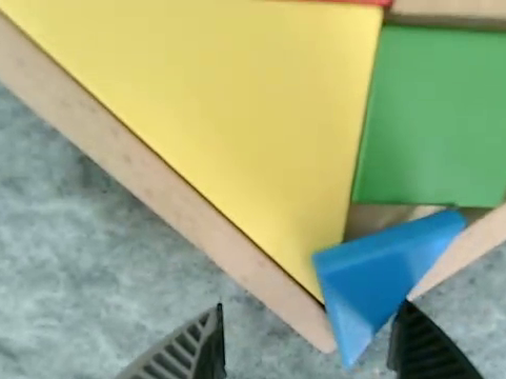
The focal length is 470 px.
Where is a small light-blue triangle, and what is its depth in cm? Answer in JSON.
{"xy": [378, 278], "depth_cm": 10.9}
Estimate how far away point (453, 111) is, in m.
0.096
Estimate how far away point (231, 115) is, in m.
0.095
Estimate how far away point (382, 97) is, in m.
0.094
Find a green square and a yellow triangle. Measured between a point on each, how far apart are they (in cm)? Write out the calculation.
Green square: pixel (451, 111), depth ≈ 9.6 cm
Yellow triangle: pixel (210, 105), depth ≈ 9.4 cm
Difference in the image plane ≈ 4.8 cm
Depth difference = 9.6 − 9.4 = 0.2 cm
Total distance = √(difference in the image plane² + depth difference²) = √(4.8² + 0.2²) = 4.8 cm
